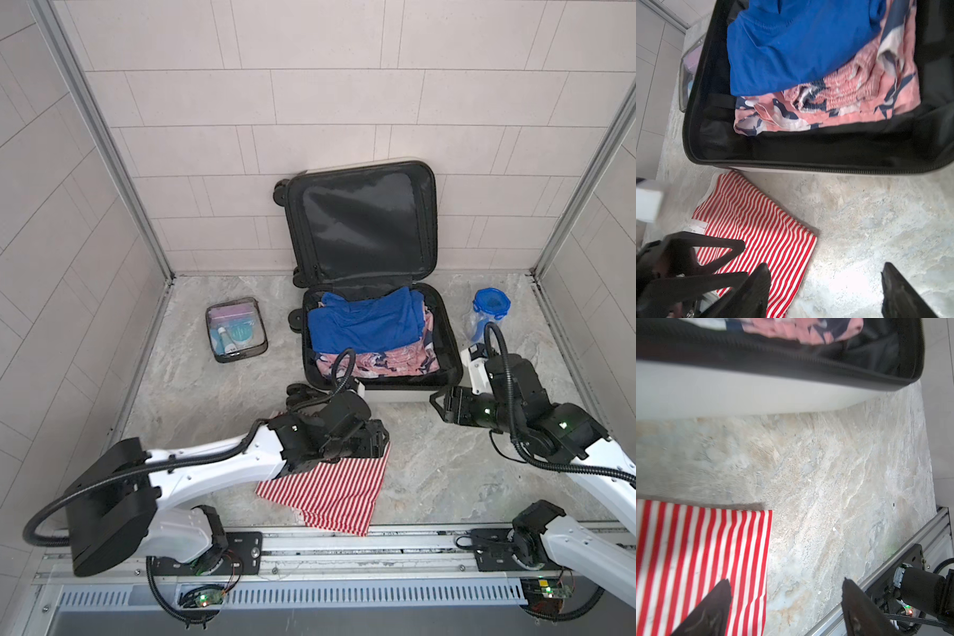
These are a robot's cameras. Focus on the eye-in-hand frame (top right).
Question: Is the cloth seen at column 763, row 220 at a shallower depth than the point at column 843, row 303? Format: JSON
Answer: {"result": false}

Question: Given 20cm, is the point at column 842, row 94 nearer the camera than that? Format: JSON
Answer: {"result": false}

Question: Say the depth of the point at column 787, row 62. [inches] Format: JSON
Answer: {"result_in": 11.1}

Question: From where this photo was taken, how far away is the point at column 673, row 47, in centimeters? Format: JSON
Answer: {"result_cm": 78.8}

